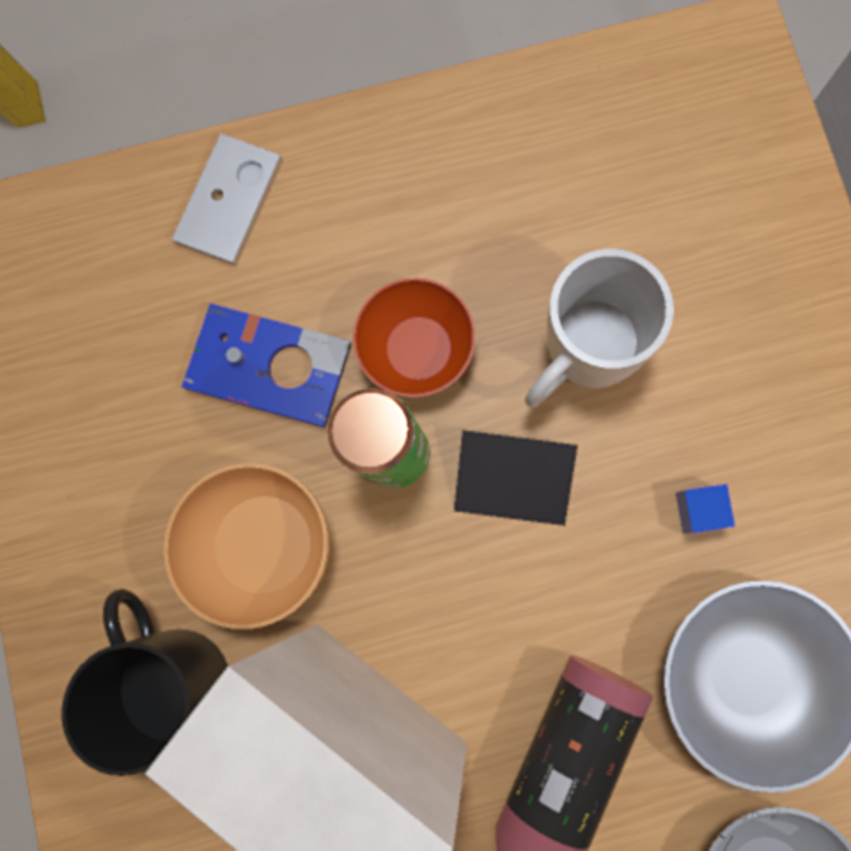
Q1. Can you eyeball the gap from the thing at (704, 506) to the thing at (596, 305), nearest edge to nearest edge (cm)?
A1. 9.3 cm

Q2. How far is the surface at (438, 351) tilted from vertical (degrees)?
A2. 89 degrees

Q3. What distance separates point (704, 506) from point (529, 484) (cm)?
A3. 13.0 cm

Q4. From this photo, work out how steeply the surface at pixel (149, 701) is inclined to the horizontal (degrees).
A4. 0 degrees

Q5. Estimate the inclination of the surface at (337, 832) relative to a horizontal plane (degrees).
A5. 0 degrees

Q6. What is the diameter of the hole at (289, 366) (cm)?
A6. 3.5 cm

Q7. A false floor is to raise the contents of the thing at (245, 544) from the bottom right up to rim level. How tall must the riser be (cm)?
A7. 4.0 cm

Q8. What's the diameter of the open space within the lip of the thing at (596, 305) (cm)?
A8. 7.3 cm

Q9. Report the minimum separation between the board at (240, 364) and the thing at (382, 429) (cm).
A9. 3.3 cm

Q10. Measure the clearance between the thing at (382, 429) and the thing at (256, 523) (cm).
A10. 3.7 cm

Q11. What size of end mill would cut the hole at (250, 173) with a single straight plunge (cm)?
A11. 2.2 cm

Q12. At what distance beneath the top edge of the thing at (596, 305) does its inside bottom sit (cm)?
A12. 8.8 cm

